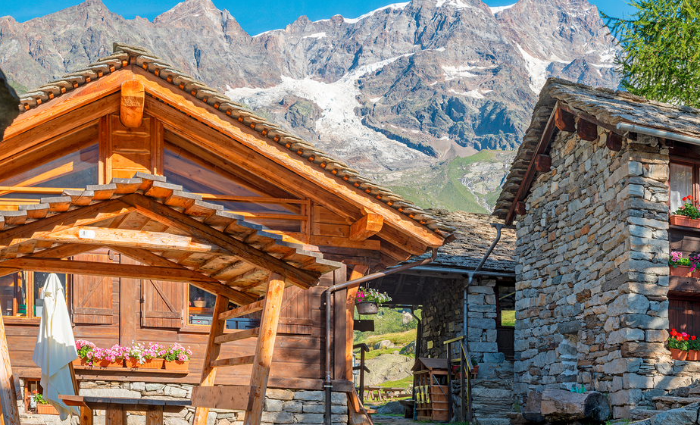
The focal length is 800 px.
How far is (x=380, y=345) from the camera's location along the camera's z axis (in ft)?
130

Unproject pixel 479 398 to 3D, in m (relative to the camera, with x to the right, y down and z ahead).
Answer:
(2.74, 3.94, 16.84)

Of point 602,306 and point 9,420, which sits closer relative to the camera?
point 9,420

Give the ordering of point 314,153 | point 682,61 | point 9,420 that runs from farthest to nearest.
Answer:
point 682,61 > point 314,153 > point 9,420

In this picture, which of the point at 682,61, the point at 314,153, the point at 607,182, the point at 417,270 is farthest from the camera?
the point at 682,61

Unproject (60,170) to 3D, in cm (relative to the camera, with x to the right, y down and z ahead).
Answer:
(-420, -60, 1174)

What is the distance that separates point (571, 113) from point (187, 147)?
285 inches

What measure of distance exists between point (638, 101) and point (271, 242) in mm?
10764

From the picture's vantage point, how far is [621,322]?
12.7m

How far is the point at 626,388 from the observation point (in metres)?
12.4

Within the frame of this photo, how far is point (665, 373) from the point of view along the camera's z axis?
12375mm

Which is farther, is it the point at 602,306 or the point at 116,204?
the point at 602,306

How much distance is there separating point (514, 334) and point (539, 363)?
6.05 ft

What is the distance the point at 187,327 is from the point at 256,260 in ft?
19.5

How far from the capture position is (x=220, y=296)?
7.85 m

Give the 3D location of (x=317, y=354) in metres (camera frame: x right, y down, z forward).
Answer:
(-0.52, 2.23, 12.60)

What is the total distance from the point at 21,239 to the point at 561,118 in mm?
11438

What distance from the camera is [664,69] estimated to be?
2207 cm

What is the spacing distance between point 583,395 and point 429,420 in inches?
234

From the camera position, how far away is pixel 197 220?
259 inches

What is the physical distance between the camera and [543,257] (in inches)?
645

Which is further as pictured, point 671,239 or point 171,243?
point 671,239

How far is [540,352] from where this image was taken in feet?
52.0
